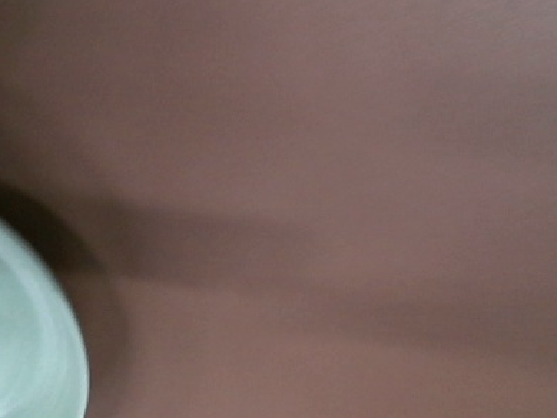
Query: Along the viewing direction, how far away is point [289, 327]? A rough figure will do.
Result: In this image, the depth of point [289, 327] is roughly 27 centimetres.
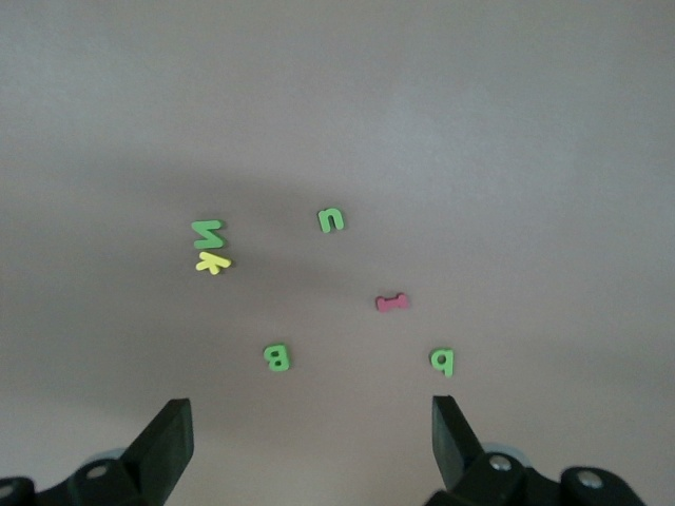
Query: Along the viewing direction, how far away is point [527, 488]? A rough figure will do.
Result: In this image, the depth of point [527, 488] is roughly 10 centimetres.
